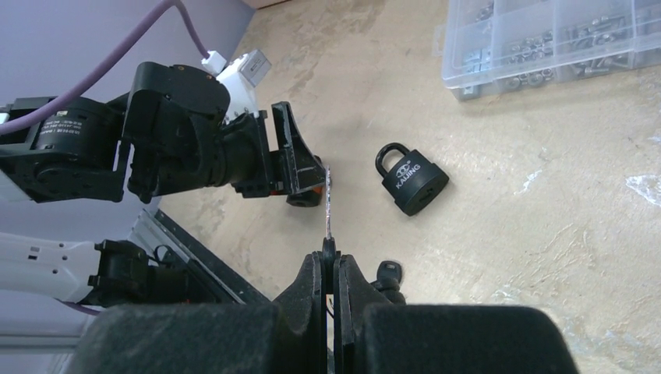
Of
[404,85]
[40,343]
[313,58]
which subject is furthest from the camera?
[40,343]

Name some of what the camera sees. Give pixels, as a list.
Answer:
- thin blade (327, 202)

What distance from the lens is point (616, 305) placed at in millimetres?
239

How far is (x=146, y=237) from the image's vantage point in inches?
27.73

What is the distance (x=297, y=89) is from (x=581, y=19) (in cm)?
39.3

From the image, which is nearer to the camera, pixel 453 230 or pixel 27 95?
pixel 453 230

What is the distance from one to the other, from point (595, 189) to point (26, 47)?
809mm

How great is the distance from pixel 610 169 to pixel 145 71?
365 mm

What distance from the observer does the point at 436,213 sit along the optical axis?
0.343 metres

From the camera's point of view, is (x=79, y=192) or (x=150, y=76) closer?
(x=150, y=76)

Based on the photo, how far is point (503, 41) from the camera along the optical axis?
0.316 m

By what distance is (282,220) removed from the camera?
476mm

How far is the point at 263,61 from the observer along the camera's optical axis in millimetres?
370

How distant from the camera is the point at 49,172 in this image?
24.7cm

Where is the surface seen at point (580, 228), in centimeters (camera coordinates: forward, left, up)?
(26.7, -19.4, -2.9)

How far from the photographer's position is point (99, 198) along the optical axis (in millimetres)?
273

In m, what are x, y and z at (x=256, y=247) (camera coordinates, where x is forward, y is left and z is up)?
(0.490, 0.116, -0.081)
